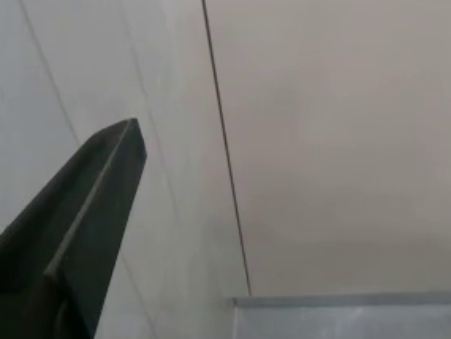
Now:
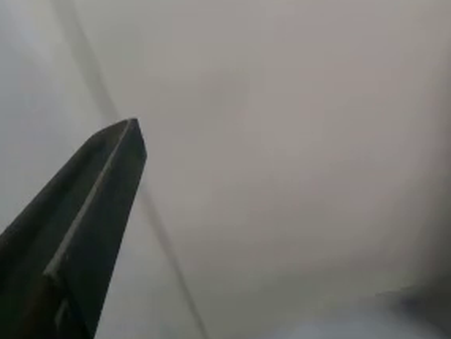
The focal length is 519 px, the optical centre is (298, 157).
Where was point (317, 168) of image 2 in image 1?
[406, 120]
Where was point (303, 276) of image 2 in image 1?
[365, 248]
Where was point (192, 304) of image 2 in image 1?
[244, 253]
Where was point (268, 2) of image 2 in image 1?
out of view
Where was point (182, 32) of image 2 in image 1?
out of view
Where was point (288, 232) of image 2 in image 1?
[360, 191]
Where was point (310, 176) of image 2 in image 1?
[397, 128]
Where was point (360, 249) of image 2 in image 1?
[432, 231]
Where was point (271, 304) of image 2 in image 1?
[325, 274]
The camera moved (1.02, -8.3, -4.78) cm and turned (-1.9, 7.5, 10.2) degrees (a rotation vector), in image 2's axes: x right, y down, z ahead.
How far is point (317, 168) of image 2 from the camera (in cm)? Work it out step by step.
Same point in image 1: (406, 120)
Lens distortion: small
Corrected for the turn = (406, 120) rotated by (1.9, -7.5, -10.2) degrees = (328, 91)
Parallax in y = 91 − 168 = -77 px
Pixels from centre = 91 − 157 = -66 px
Depth = (focal length × move down − pixels from centre × move ahead) ÷ parallax = (519 × (-8.3) − (-66) × (-4.78)) ÷ (-77) = (-4307.7 − 315.48) ÷ (-77) = -4623.18 ÷ (-77) = 60.0 cm
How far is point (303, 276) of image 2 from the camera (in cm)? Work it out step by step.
Same point in image 1: (365, 248)
Lens distortion: small
Corrected for the turn = (365, 248) rotated by (1.9, -7.5, -10.2) degrees = (310, 223)
Parallax in y = 223 − 276 = -53 px
Pixels from centre = 223 − 157 = 66 px
Depth = (focal length × move down − pixels from centre × move ahead) ÷ parallax = (519 × (-8.3) − 66 × (-4.78)) ÷ (-53) = (-4307.7 − (-315.48)) ÷ (-53) = -3992.22 ÷ (-53) = 75.3 cm
